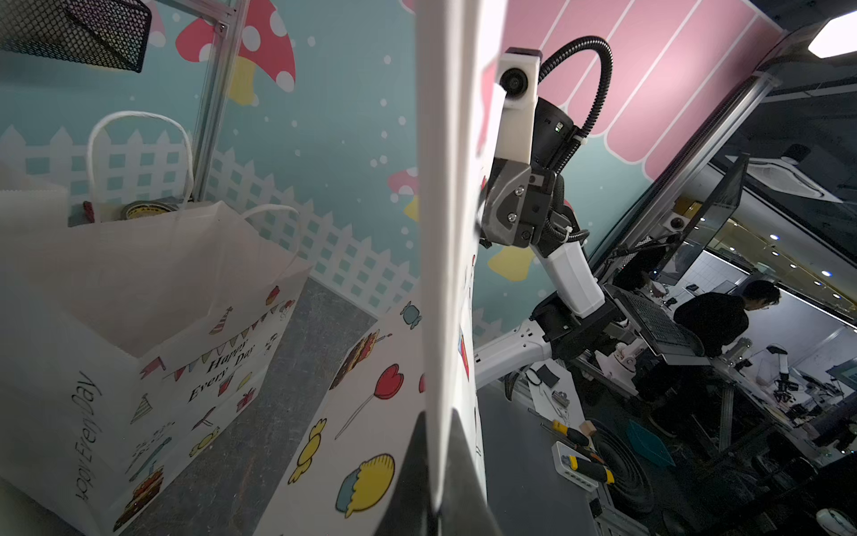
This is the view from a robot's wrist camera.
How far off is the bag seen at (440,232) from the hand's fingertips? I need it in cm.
approx 6.4 centimeters

